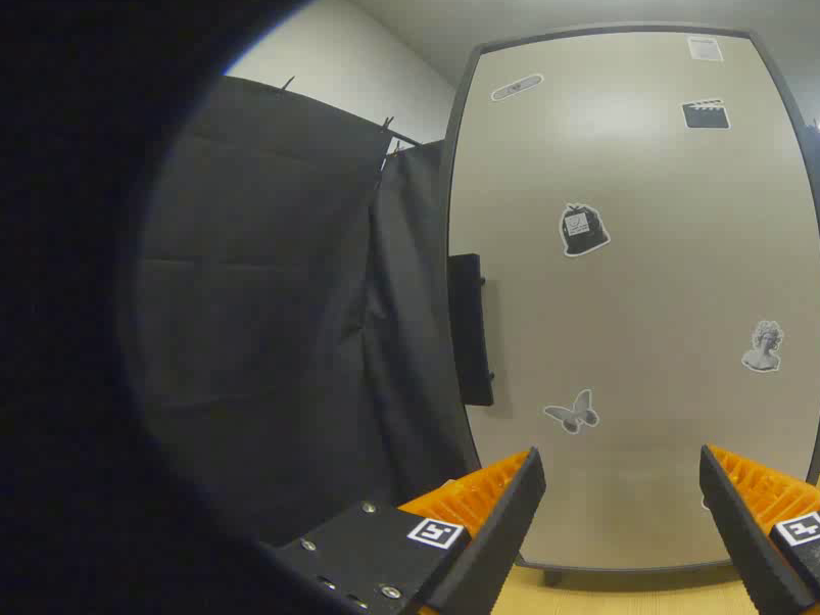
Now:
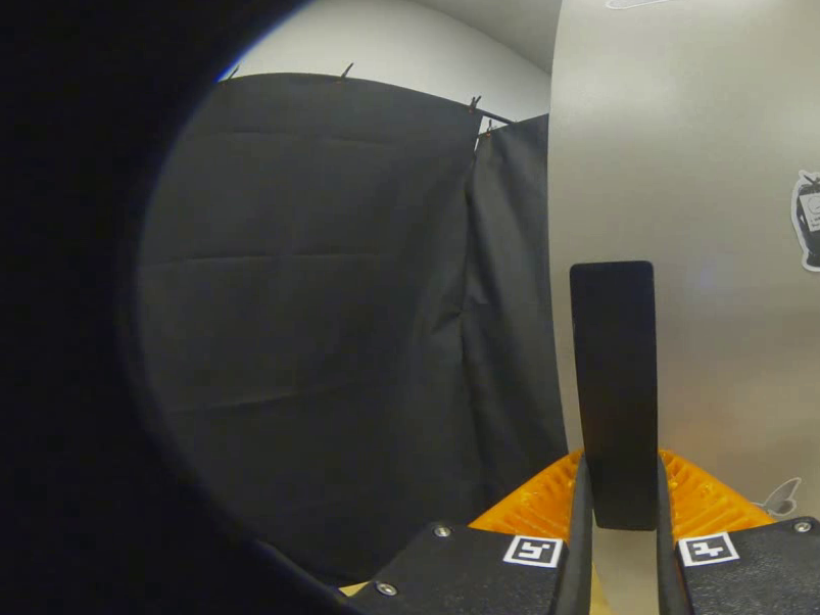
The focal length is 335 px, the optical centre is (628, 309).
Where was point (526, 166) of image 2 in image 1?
[425, 187]
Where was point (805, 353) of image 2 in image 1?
[576, 307]
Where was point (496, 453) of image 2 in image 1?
[402, 459]
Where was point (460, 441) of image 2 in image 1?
[369, 449]
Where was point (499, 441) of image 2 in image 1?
[403, 447]
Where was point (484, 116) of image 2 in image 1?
[394, 137]
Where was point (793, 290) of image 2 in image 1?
[566, 268]
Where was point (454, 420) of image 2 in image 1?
[362, 428]
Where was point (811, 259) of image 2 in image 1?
[569, 250]
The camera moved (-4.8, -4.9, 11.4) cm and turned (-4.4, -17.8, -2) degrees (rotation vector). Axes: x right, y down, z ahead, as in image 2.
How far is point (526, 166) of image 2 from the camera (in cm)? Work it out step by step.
In image 1: (425, 187)
Lens distortion: too large to triangulate
Depth by eye ≈ 102.4 cm
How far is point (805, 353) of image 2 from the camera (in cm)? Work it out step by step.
In image 1: (576, 307)
Lens distortion: too large to triangulate
Depth by eye ≈ 15.5 cm
